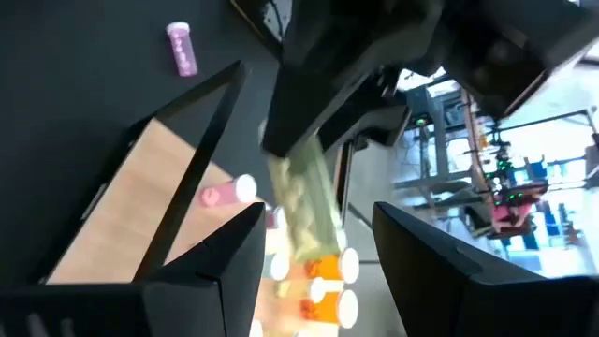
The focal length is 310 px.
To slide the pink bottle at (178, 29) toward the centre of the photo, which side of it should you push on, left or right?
Left
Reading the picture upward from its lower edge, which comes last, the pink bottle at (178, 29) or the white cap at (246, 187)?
The pink bottle
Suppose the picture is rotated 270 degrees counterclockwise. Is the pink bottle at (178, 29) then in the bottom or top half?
Top
